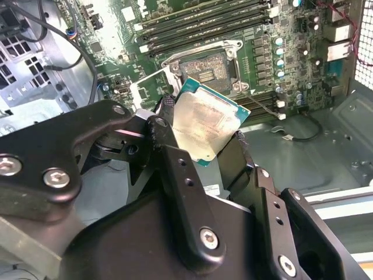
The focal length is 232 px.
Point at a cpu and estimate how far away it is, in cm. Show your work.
Location: (204, 122)
Opposite edges: (174, 108), (229, 139)
Size in the image = sqrt((229 - 174)^2 + (139 - 108)^2) = 63 px
Real size ≈ 4.1 cm
Distance = focal length * real size / size in the image = 232 * 4.1 / 63 = 15.1 cm
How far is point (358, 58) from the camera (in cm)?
24.6
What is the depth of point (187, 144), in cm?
15.2
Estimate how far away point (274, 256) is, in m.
0.07
